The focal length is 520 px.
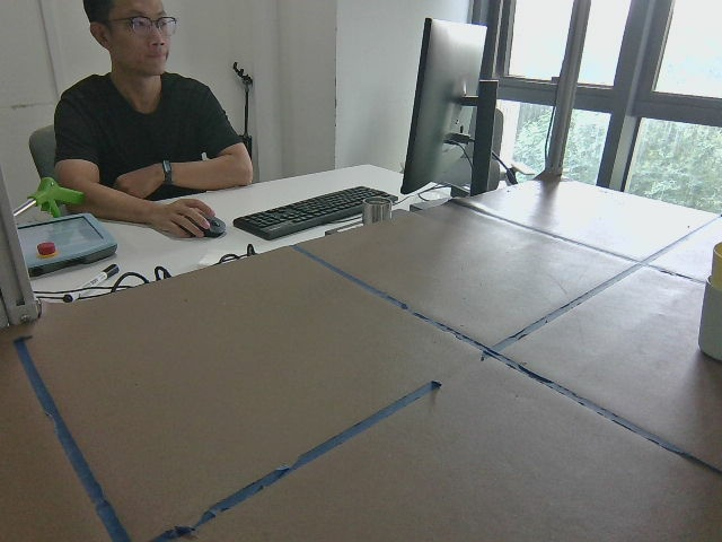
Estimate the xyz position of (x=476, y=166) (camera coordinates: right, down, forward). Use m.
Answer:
(0.257, -0.240, 1.173)

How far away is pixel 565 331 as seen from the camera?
626mm

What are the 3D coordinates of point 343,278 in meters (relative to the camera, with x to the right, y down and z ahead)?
(-0.026, 0.006, 0.749)

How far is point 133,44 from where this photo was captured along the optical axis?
1.21 metres

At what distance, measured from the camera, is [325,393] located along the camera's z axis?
0.51 meters

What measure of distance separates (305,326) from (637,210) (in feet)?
2.65

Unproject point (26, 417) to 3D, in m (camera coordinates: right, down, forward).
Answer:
(-0.299, 0.128, 0.467)

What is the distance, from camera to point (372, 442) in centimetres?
45.0

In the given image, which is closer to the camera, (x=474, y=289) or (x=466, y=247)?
(x=474, y=289)

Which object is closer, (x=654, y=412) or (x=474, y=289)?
(x=654, y=412)

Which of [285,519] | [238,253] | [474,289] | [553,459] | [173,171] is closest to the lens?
[285,519]

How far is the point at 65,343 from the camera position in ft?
1.90

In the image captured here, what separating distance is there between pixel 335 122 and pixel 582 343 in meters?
1.89

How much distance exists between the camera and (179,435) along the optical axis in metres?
0.45

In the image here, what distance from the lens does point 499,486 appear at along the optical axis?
1.343 feet

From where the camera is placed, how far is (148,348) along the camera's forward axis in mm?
573

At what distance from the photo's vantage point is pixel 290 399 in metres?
0.50

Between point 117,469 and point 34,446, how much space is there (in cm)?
8.2

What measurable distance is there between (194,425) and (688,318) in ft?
1.97

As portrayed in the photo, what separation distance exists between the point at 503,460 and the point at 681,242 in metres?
0.69

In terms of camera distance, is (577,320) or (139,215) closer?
(577,320)

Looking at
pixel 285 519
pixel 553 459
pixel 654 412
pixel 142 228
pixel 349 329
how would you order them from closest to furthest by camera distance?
pixel 285 519, pixel 553 459, pixel 654 412, pixel 349 329, pixel 142 228

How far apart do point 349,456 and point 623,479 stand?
0.22 metres
